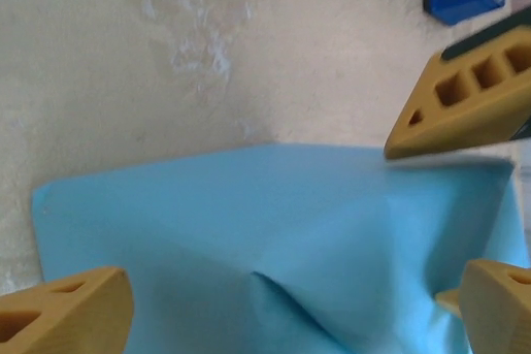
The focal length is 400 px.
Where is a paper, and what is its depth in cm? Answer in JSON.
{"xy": [273, 240], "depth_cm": 9.3}
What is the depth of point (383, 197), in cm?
11.6
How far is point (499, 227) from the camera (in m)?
0.150
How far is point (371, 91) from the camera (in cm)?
36.4
